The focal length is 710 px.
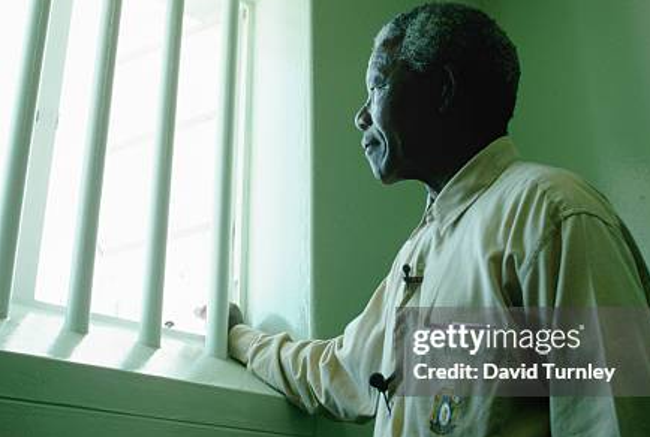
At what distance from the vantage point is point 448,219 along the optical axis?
108 cm

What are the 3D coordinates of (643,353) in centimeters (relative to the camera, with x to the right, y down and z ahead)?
(34, 15, 77)

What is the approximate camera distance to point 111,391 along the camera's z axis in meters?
1.08

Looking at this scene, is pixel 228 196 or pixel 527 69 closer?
pixel 228 196

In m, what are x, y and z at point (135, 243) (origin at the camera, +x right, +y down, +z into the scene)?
(-0.42, 0.05, 1.54)

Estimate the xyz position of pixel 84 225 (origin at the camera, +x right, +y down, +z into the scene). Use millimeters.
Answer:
(-416, 12, 1215)

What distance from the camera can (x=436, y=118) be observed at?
1.17 m

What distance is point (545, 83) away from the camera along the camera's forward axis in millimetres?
1903

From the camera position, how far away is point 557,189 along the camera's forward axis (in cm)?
90

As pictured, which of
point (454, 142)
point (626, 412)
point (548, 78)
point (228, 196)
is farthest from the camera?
point (548, 78)

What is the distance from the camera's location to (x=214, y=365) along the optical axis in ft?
4.28

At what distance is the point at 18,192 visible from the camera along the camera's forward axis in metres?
1.13

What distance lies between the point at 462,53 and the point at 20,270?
879mm

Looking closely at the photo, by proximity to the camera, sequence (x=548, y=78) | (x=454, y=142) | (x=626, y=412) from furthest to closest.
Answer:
(x=548, y=78) > (x=454, y=142) > (x=626, y=412)

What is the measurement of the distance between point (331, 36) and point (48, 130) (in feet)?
2.32

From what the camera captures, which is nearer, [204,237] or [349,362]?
[349,362]

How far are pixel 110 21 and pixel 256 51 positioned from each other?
0.52 m

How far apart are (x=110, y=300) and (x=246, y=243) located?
34 centimetres

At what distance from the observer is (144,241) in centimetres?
143

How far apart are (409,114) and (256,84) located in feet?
2.28

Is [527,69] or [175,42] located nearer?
[175,42]

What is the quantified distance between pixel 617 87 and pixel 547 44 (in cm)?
30

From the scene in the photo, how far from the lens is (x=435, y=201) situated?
1123 millimetres
